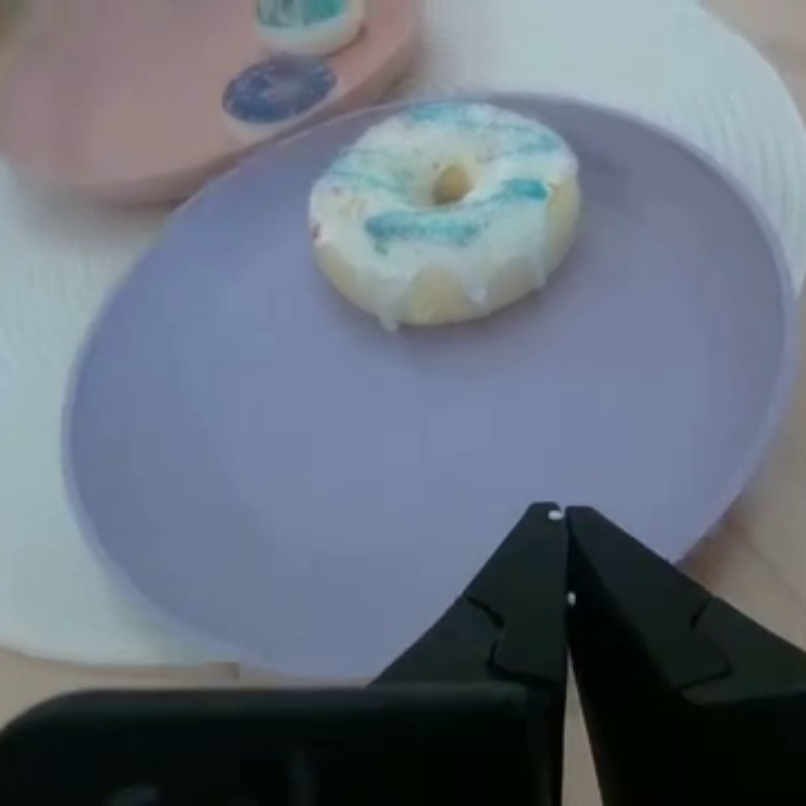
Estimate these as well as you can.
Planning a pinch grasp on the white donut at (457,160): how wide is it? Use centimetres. Around 7.8 cm, I'd say.
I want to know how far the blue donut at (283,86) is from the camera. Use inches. It's 11.2 in away.
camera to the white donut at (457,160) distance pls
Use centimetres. Close to 22.2 cm.
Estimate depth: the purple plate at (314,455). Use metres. 0.200 m.
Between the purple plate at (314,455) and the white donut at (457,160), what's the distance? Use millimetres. That's roughly 99 mm.
